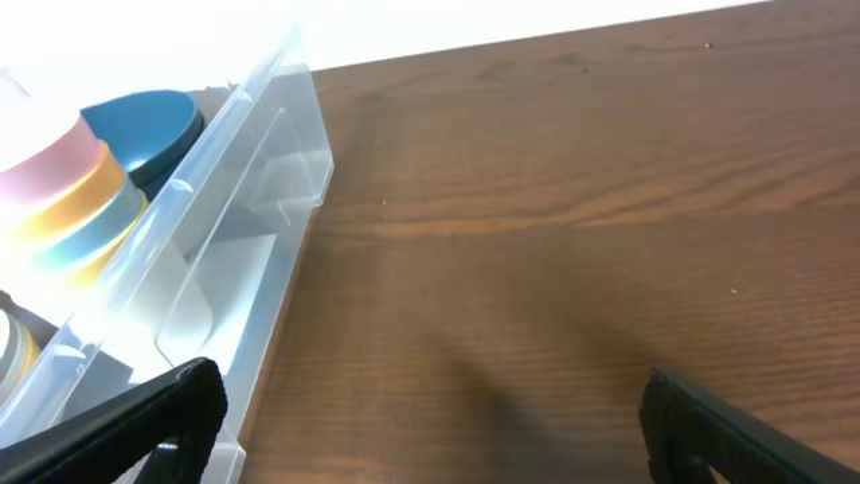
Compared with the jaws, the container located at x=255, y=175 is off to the left.
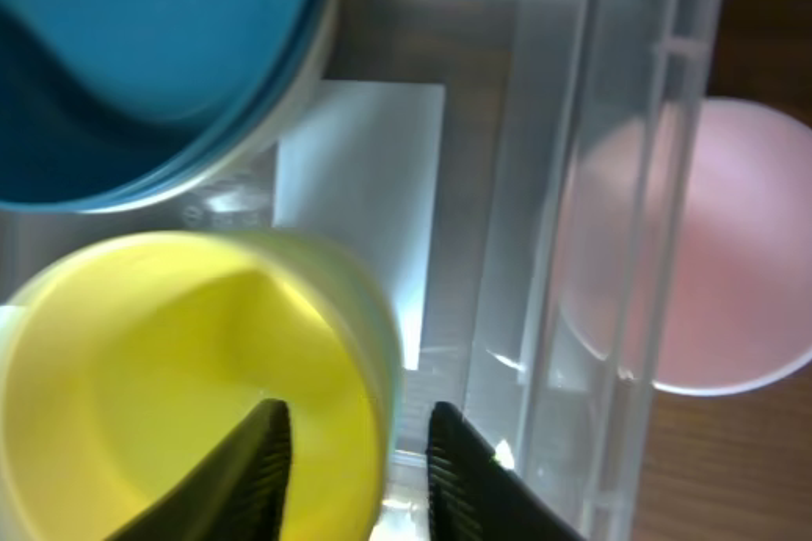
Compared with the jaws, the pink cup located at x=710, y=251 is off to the right.
